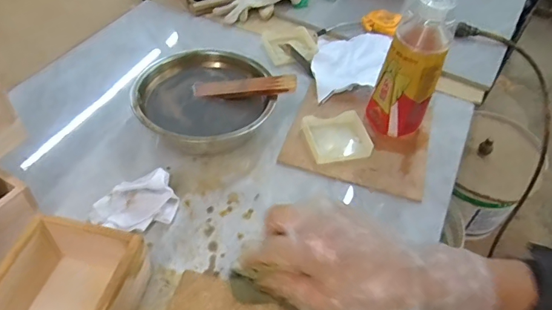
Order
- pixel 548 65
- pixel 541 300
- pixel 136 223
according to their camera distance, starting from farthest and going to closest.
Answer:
pixel 548 65 > pixel 136 223 > pixel 541 300

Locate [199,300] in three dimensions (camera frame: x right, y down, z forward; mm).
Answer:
(-60, 115, 343)

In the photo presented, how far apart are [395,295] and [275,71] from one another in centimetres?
46.2

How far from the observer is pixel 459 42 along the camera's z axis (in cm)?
77.0

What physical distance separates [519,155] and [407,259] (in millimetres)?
1116

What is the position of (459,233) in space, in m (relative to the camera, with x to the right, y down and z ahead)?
(0.445, 0.191, 1.061)

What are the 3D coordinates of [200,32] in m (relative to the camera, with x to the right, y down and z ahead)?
(-0.129, -0.211, 0.749)

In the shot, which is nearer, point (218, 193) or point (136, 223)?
point (136, 223)

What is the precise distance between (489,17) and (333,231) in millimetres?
822

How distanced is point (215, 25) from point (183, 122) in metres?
0.300

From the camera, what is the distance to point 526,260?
31.8 centimetres

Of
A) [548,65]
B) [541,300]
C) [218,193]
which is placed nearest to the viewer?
[541,300]

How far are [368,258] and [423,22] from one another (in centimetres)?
30.1

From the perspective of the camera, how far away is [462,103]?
0.659m

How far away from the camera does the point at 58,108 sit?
1.938 ft

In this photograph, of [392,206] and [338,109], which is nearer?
[392,206]

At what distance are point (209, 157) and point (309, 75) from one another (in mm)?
221

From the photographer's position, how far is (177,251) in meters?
0.459

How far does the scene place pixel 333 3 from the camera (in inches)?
32.78

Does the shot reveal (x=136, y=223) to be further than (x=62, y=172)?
No

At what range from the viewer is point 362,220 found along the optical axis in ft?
1.030

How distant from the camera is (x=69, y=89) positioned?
0.626 meters

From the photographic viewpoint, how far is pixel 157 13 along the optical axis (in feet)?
2.518
